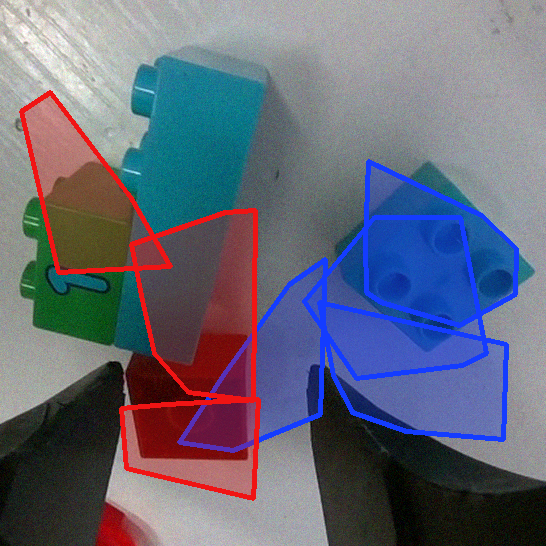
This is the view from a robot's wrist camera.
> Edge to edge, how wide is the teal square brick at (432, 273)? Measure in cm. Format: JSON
{"value_cm": 3.1}
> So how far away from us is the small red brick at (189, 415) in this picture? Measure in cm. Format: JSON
{"value_cm": 14.3}
